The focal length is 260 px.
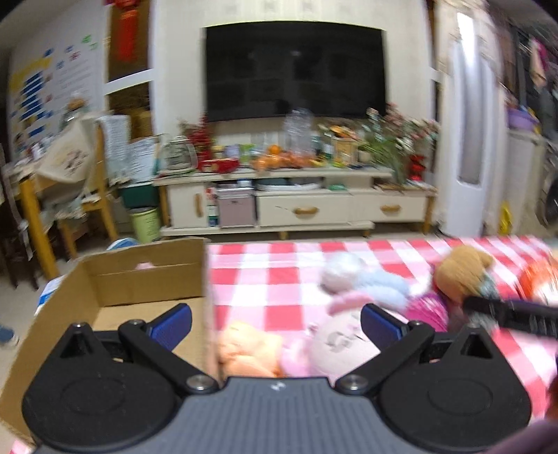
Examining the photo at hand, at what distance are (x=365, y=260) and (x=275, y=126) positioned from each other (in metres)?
1.23

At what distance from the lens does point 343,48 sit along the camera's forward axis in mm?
1171

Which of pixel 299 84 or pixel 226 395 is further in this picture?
pixel 299 84

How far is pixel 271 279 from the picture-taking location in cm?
42.5

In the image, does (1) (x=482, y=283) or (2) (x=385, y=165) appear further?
(2) (x=385, y=165)

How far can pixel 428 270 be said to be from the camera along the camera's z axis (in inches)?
16.62

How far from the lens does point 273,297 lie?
0.38 meters

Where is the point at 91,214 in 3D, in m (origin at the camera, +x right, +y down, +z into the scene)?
(-1.326, -0.200, 1.504)

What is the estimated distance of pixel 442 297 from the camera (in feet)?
0.86

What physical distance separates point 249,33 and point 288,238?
1.24 metres

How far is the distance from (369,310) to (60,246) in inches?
72.33

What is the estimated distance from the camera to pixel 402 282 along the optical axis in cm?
26.2

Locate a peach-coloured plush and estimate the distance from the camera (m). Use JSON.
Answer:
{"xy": [248, 349], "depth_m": 0.223}

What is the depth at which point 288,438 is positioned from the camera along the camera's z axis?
0.04 m

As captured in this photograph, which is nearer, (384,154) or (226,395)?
(226,395)

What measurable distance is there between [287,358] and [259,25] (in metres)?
1.63

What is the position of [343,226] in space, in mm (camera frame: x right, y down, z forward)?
(361, -90, 1396)

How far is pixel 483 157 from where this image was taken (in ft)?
3.50

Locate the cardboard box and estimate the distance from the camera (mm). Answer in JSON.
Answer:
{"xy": [146, 276], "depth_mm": 338}
